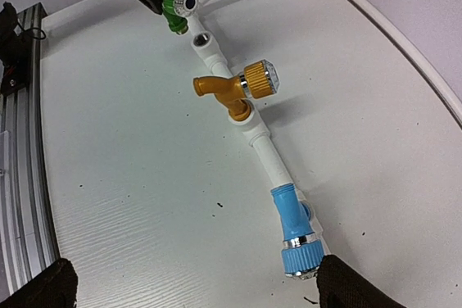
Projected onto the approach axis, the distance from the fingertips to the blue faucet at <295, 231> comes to 3.8 inches.
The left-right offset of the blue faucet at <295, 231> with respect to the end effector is 3.2 inches to the right.
